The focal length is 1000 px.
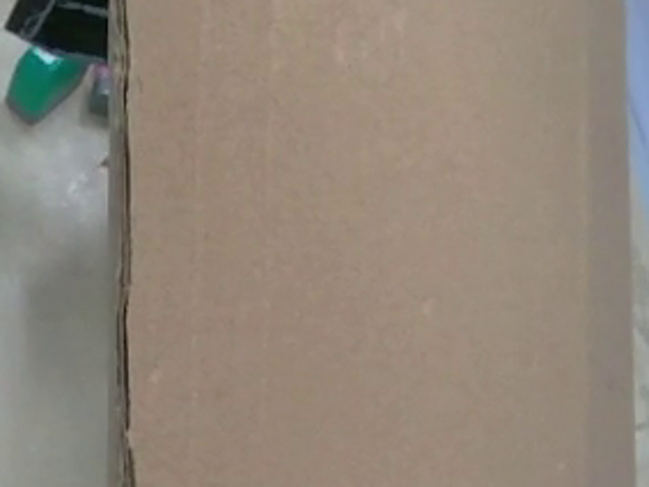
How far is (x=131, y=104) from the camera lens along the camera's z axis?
145mm

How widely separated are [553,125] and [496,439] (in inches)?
2.80

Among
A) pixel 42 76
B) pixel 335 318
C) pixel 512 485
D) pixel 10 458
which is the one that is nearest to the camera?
pixel 335 318

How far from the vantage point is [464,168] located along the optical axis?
21.0 cm

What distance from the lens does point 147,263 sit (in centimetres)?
14.4

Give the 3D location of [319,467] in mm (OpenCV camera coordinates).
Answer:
(-1, 39, 172)

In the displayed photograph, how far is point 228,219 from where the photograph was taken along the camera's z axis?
0.521 ft

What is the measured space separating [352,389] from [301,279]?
0.93 inches

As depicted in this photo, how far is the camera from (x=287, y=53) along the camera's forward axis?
6.80 inches

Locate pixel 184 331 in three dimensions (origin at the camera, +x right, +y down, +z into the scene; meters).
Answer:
(-0.021, 0.013, 0.149)

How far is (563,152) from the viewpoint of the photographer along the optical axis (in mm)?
240

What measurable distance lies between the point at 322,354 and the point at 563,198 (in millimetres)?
89

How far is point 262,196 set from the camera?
16.5 cm

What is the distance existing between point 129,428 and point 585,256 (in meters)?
0.141

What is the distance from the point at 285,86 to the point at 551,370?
3.97 inches

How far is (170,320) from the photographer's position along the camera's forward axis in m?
0.147

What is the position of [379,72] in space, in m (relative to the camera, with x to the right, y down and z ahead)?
(0.009, -0.031, 0.191)

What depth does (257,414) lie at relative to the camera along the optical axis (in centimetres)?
16.1

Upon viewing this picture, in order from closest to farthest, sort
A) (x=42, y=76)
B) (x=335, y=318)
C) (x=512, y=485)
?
1. (x=335, y=318)
2. (x=512, y=485)
3. (x=42, y=76)

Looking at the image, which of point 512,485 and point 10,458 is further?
point 10,458

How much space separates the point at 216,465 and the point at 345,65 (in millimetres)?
75

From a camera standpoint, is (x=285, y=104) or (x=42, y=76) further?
(x=42, y=76)

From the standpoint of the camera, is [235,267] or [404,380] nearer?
[235,267]
